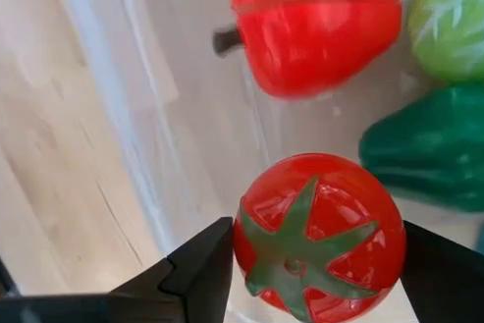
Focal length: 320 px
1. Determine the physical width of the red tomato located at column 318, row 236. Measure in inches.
~2.0 in
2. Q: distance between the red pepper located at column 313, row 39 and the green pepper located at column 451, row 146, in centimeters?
~5.5 cm
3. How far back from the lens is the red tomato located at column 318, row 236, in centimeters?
~8.3 cm
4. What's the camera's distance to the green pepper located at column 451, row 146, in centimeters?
~10.2 cm
